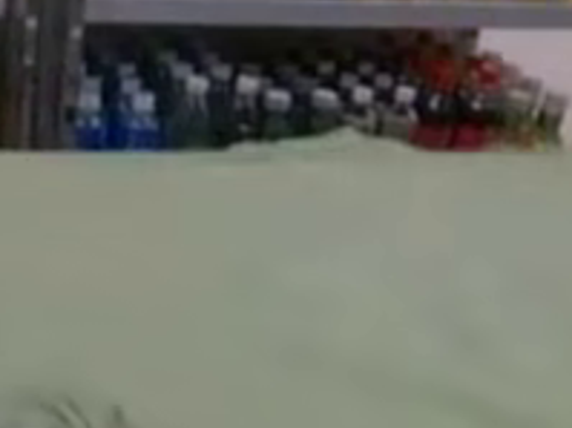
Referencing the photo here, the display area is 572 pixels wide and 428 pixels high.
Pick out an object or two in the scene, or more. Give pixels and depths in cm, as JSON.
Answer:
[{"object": "shirt", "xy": [415, 354], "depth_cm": 48.5}]

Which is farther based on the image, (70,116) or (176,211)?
(70,116)

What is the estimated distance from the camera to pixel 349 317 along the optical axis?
505 mm

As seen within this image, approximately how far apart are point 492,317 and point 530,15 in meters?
1.157

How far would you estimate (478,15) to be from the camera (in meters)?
1.560

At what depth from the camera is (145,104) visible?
4.572 ft

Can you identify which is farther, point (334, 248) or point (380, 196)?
point (380, 196)

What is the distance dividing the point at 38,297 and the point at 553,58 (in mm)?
2046

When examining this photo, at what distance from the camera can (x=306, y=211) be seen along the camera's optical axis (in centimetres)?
61.0

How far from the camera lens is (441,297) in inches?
21.46

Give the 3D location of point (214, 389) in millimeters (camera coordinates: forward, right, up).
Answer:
(423, -32, -77)

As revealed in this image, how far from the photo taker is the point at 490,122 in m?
1.667

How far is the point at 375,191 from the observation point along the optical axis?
658mm

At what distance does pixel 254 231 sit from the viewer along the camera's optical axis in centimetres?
57.1

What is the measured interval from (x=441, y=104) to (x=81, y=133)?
587 mm

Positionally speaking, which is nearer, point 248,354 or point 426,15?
point 248,354

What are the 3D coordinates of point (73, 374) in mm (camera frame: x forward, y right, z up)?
(409, -93, -71)

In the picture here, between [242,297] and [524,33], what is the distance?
186.9 centimetres
